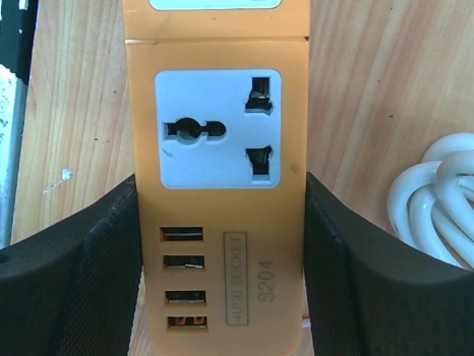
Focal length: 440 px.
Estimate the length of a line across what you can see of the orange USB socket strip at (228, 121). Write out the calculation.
Real span ≈ 4.7 cm
Edges: (133, 121), (306, 121)
Span in the image = 306 - 133 = 173 px
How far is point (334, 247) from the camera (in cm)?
8.6
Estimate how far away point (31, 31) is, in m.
0.154
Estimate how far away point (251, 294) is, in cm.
13.4
